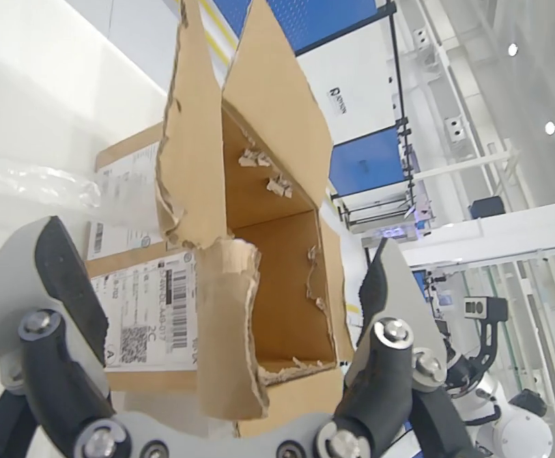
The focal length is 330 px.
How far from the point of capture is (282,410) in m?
0.27

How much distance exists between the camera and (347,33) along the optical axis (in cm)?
240.5

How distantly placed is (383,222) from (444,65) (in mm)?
4146

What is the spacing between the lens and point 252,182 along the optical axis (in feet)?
1.40

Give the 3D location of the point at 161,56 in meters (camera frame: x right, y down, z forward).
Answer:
(-0.607, -0.920, 1.634)

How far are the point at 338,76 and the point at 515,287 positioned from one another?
22.529ft

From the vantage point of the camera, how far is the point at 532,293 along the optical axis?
7410 mm

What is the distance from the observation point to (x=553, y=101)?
23.797ft

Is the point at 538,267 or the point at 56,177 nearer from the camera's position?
the point at 56,177

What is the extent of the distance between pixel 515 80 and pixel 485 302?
9232mm

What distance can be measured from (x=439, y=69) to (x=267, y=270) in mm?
8813

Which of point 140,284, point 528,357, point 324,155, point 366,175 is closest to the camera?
point 140,284

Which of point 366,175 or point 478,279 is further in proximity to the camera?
point 478,279

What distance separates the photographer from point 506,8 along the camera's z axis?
741.6 cm

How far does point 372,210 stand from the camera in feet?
18.90

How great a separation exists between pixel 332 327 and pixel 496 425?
0.26m

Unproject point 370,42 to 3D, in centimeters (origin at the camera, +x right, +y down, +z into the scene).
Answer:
(68.0, -137.7, 249.2)

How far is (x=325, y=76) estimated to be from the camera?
2788mm

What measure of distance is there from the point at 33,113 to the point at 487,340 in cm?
65.8

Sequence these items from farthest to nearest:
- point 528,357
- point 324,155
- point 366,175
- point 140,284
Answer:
point 528,357 → point 366,175 → point 324,155 → point 140,284

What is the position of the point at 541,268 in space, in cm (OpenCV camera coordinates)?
(545.2, 82.6, 735.8)

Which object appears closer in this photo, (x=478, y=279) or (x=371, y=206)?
(x=371, y=206)

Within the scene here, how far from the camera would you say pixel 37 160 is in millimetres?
267
